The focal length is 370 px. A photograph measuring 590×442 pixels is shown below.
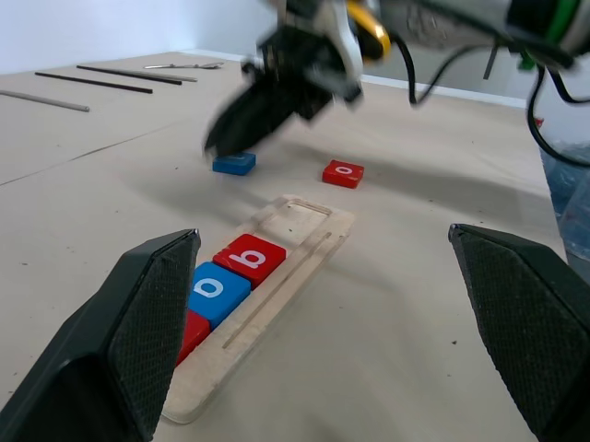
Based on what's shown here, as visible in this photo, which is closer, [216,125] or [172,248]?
[172,248]

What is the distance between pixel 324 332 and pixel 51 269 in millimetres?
146

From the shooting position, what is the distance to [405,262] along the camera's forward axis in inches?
8.54

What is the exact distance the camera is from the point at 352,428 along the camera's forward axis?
0.13 meters

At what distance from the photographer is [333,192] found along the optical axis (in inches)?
11.41

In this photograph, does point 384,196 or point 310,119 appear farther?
point 384,196

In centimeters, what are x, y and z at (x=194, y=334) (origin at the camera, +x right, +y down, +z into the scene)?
(-4.0, 4.5, 14.5)

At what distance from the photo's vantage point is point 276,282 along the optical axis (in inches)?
7.36

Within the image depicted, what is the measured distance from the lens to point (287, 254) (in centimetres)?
21.1

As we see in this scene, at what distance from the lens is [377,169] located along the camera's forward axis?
33.4 centimetres

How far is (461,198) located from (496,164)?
0.11m

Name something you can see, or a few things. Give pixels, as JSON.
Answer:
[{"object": "blue block", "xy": [233, 163]}]

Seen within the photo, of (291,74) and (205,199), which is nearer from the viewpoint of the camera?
(291,74)

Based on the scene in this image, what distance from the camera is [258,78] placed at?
9.12 inches

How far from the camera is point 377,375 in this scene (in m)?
0.15

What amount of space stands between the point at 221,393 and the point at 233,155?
14.7cm

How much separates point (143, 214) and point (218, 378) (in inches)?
5.59

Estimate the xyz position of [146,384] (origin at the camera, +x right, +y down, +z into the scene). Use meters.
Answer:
(-0.028, 0.031, 0.068)
